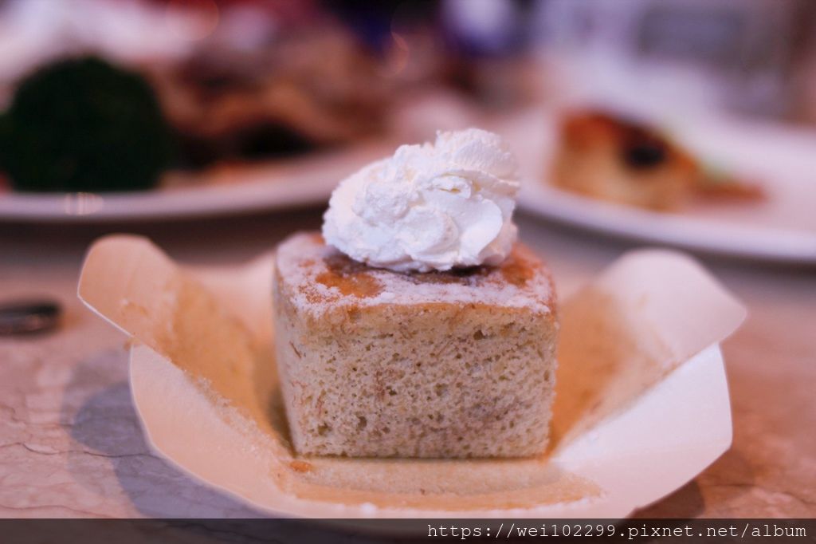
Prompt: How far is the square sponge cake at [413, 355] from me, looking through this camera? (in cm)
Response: About 22.1 cm from the camera.

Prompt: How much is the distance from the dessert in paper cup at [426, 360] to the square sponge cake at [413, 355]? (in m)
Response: I'd say 0.003 m.

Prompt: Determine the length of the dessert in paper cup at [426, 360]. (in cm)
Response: I'd guess 13.6 cm.

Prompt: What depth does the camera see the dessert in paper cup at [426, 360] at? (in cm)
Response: Approximately 22.1 cm.

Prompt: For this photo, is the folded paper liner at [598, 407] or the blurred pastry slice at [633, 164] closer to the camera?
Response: The nearer one is the folded paper liner.

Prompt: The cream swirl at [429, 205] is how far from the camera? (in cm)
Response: It's about 23.3 cm away.

